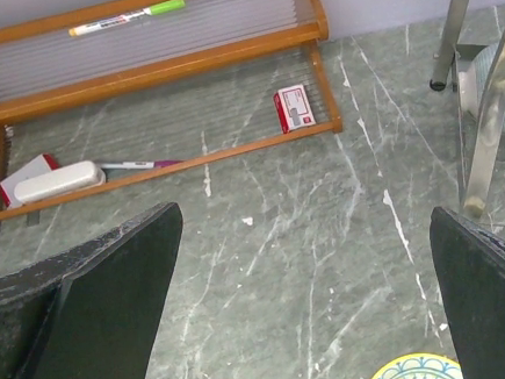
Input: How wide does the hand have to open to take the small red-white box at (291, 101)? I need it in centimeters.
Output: 4.3
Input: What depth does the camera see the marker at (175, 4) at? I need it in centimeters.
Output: 55.7
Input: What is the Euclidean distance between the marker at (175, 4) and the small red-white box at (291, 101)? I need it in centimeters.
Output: 19.5
